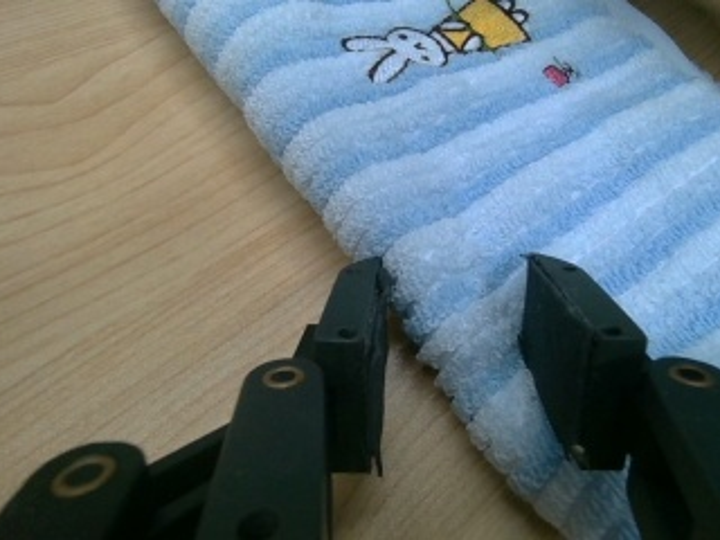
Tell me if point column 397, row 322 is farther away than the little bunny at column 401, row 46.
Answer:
nope
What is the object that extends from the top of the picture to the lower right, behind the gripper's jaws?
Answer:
It is a towel with a ribbed texture.
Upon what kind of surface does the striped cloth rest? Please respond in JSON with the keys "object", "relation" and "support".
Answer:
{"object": "striped cloth", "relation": "on", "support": "wooden surface"}
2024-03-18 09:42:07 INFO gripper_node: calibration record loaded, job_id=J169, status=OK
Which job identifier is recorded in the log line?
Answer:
The job identifier recorded in the log line is J169.
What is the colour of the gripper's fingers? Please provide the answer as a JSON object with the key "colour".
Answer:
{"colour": "black"}
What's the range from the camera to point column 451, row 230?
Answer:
0.109 m
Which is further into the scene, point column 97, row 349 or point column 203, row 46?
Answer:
point column 203, row 46
